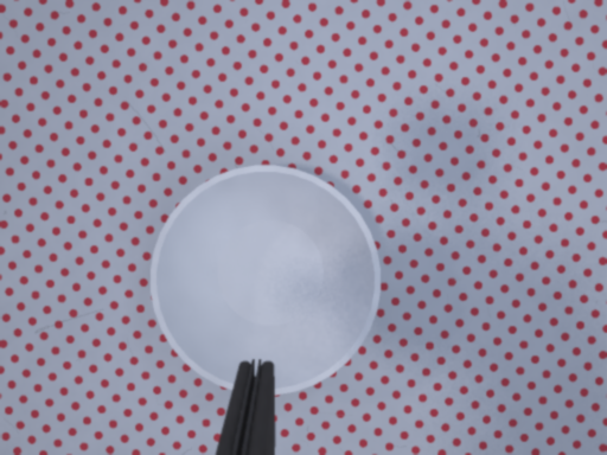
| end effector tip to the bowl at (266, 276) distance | 13.3 cm |
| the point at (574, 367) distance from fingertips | 21.4 cm |
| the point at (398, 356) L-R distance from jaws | Right 6.6 cm |
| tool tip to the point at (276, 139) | 16.3 cm |
